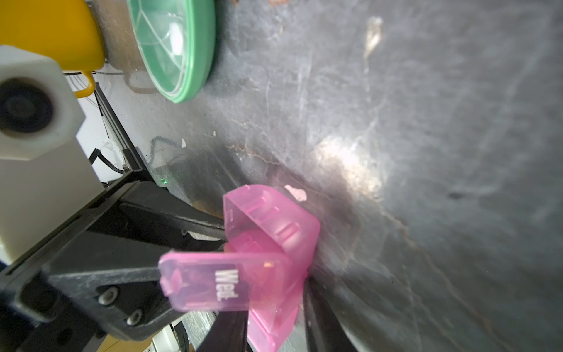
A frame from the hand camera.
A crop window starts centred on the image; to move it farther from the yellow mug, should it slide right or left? right
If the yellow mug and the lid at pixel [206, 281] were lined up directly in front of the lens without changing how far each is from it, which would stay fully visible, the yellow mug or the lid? the lid
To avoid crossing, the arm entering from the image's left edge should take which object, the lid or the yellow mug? the yellow mug
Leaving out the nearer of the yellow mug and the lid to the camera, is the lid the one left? no
